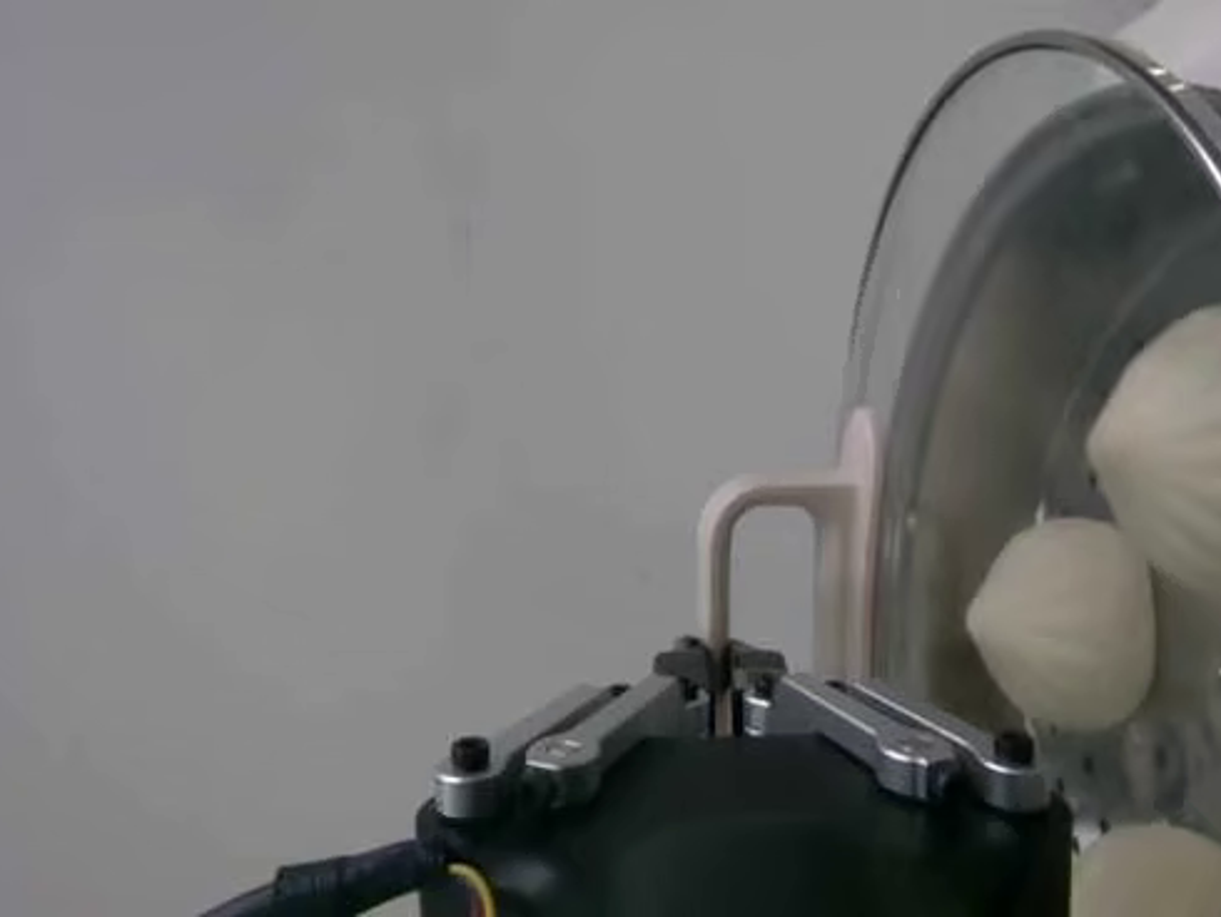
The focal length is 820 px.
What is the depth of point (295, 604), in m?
0.571
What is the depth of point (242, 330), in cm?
55.4
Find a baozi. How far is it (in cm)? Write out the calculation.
Pixel: (1060, 606)
Opposite edges: (1061, 519), (1061, 723)
Apparent size = 723 - 519 = 204 px
Physical size: about 7.1 cm
Depth = focal length * physical size / apparent size = 820 * 7.1 / 204 = 28.5 cm
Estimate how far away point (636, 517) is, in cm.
56.7
